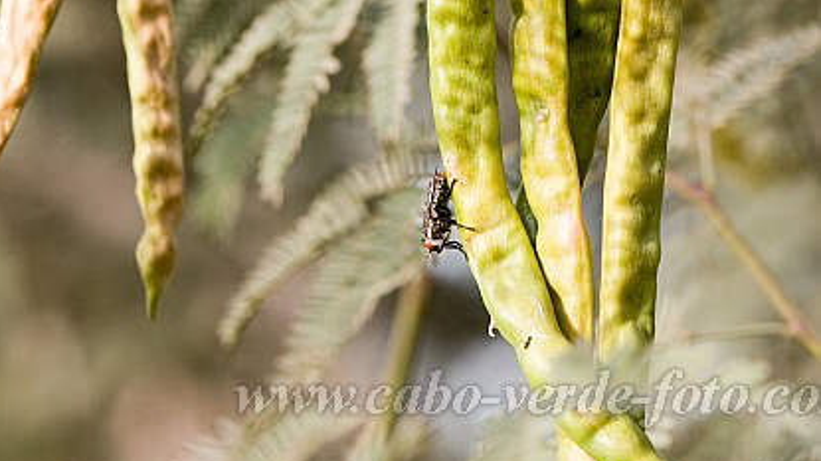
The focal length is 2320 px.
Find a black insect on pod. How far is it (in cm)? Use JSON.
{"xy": [440, 216], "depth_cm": 32.3}
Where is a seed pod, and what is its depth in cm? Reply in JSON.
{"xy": [481, 111], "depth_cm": 29.3}
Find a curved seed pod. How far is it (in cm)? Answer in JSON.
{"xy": [537, 28], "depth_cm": 29.8}
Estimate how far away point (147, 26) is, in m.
0.350
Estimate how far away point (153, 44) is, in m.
0.349
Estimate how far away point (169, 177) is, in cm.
34.4
